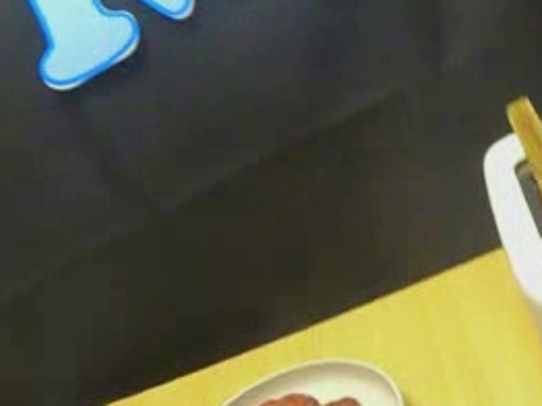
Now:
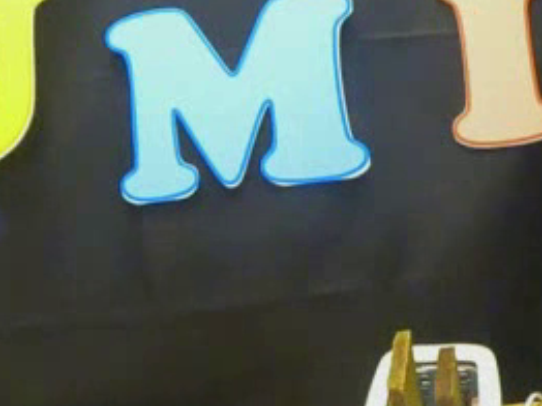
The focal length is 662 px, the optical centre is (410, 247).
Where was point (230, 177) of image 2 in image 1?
[177, 4]
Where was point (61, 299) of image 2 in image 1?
[28, 244]
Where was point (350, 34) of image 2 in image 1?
out of view
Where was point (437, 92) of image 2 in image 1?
out of view
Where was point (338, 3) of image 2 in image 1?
out of view
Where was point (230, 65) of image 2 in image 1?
out of view
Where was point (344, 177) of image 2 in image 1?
out of view
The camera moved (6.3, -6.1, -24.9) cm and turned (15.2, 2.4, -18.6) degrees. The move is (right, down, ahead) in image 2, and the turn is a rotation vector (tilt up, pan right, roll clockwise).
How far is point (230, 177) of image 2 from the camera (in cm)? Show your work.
Match in image 1: (177, 4)
Lens distortion: too large to triangulate
Depth by eye ≈ 87.9 cm
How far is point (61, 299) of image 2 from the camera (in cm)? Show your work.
Match in image 1: (28, 244)
Lens distortion: too large to triangulate
Depth by eye ≈ 86.2 cm
